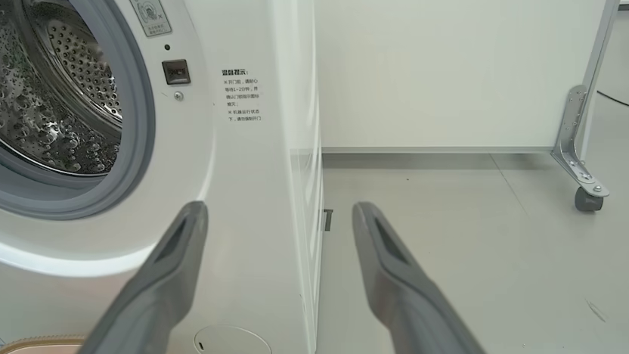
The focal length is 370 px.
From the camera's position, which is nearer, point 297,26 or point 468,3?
point 297,26

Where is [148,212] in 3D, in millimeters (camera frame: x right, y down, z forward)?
(-174, 36, 368)

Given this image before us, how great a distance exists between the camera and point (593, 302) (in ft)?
2.02

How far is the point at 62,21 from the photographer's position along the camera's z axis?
0.62 metres

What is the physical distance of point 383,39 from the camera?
822 mm

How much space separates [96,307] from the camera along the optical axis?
41.7 cm

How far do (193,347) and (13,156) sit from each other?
1.107 ft

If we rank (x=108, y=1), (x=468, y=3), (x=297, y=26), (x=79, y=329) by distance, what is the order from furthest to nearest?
(x=468, y=3) > (x=79, y=329) > (x=297, y=26) > (x=108, y=1)

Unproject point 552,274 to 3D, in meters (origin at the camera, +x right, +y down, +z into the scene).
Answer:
(0.404, 0.168, 0.673)

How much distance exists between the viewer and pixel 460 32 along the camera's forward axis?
811mm

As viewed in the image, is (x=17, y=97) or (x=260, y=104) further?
(x=17, y=97)

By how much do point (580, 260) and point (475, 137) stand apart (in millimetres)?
342

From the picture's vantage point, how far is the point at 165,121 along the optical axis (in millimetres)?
320

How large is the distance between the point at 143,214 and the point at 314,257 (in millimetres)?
240

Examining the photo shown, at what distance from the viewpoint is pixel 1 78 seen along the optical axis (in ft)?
1.76

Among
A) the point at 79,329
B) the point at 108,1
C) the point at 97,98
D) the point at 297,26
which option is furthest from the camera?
the point at 97,98

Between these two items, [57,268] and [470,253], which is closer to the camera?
[57,268]

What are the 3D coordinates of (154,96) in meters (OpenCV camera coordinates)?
(-0.137, -0.069, 0.309)

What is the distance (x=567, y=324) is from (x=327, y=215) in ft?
1.49

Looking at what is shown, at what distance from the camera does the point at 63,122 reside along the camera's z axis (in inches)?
24.46

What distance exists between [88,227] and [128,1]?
24.1 cm

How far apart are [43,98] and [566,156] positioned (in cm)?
108.8

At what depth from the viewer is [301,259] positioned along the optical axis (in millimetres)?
377
